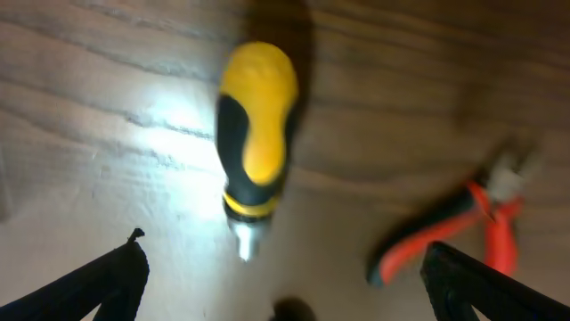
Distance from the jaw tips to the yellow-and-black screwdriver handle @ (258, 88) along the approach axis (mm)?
22 mm from the fingertips.
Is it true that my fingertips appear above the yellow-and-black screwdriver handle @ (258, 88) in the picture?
No.
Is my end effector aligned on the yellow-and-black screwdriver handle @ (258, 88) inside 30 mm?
no
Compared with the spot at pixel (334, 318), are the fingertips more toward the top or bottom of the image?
The fingertips are nearer the top of the image than the spot at pixel (334, 318).
